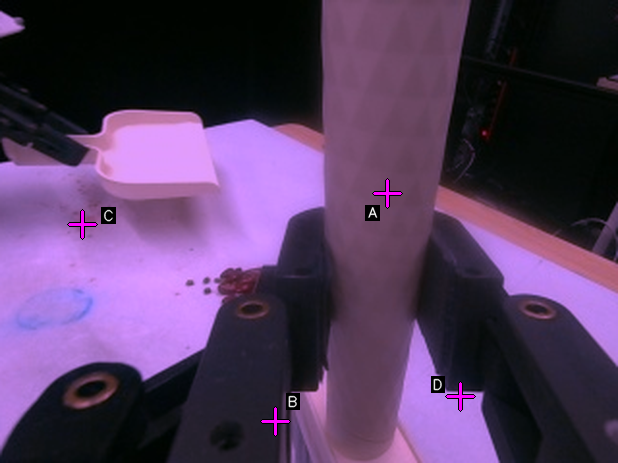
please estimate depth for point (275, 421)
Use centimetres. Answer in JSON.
{"answer_cm": 4.9}
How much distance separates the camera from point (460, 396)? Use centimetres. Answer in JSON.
{"answer_cm": 27.4}
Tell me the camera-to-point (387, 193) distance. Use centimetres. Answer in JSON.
{"answer_cm": 7.5}
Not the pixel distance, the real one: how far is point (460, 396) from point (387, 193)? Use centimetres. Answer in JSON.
{"answer_cm": 24.7}
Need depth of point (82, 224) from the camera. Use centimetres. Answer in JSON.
{"answer_cm": 41.9}
